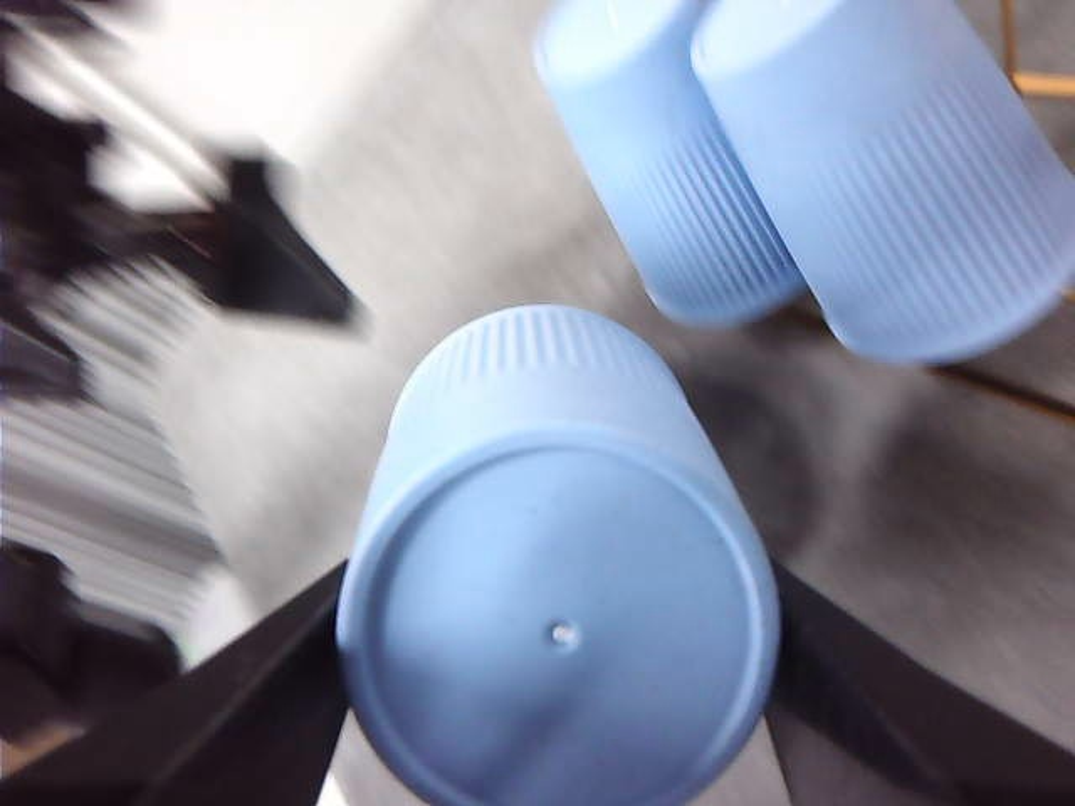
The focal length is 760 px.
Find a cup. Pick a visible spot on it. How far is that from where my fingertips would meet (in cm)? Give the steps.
Where the fingertips would meet: pixel (557, 582), depth ≈ 12.3 cm
Cup: pixel (558, 628), depth ≈ 8.8 cm
Ahead = object depth - fingertip depth = 8.8 - 12.3 = -3.5 cm
Right of the fingertips ≈ 0.0 cm
Down from the fingertips ≈ -0.3 cm
Distance = √(ahead² + right² + down²) = √((-3.5)² + 0.0² + (-0.3)²) = 3.5 cm
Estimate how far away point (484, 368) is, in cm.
10.8
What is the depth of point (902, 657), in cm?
8.9
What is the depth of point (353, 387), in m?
0.54
